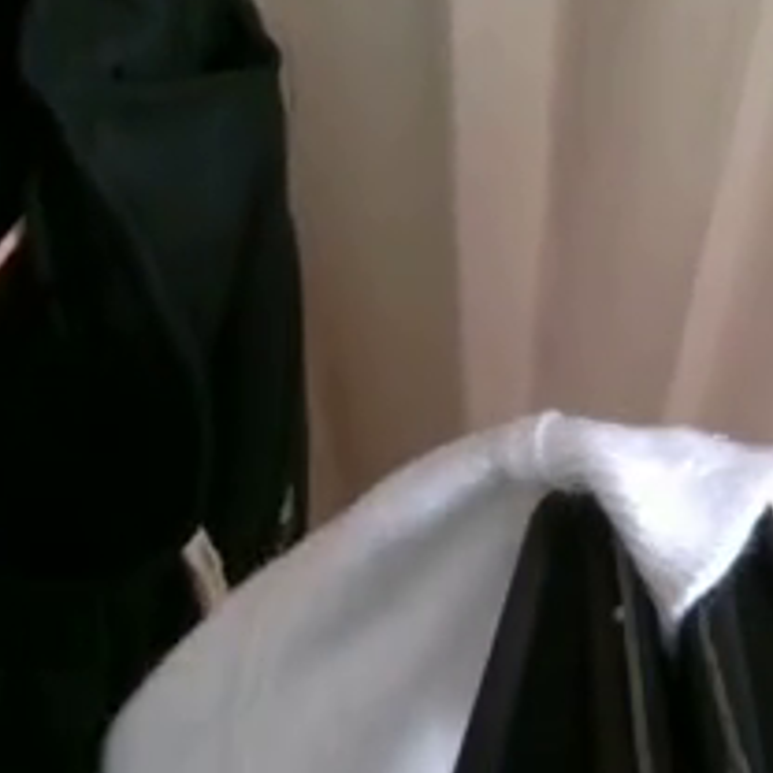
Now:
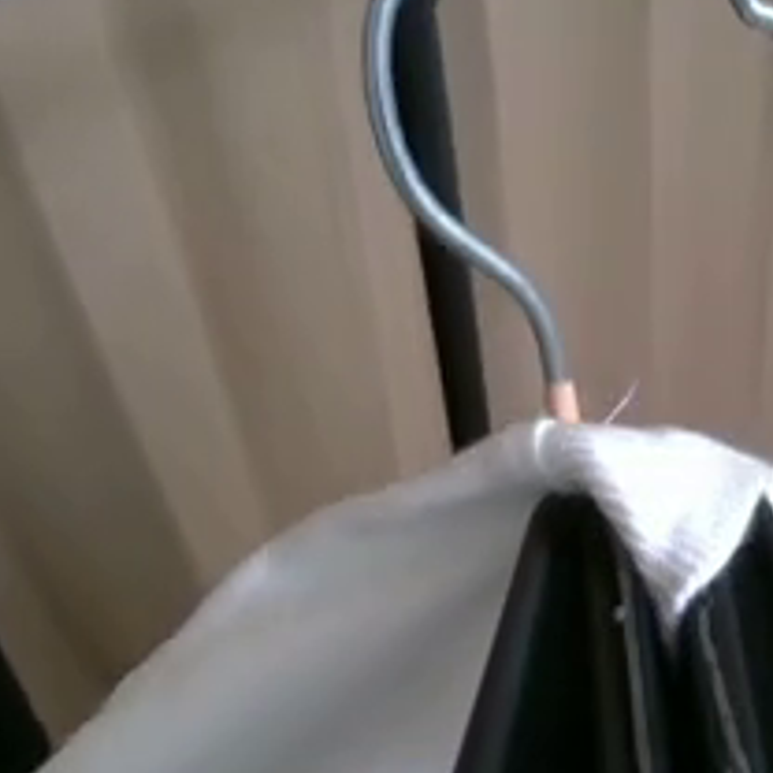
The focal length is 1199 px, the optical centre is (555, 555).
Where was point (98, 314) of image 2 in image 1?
[459, 8]
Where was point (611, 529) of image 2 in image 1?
on the gripper
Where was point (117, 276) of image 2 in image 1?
out of view
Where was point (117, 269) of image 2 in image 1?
out of view
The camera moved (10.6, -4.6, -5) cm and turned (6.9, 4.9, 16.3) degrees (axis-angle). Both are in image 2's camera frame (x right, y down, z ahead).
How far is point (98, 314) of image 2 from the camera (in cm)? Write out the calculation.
Same point in image 1: (459, 8)
Lens distortion: small
Without the rotation = (459, 8) rotated by (-6.9, -4.9, -16.3) degrees = (236, 226)
Parallax in x = 236 - 98 = 138 px
Pixels from centre = 236 - 555 = -319 px
Depth = (focal length * move right - pixels from centre * move ahead) / parallax = (1199 * 10.6 - (-319) * (-5)) / 138 = (12709.4 - 1595) / 138 = 11114.4 / 138 = 80.5 cm
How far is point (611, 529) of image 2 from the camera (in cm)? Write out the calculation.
Same point in image 1: it moves with the camera, so can't triangulate
Depth ~ 11.9 cm
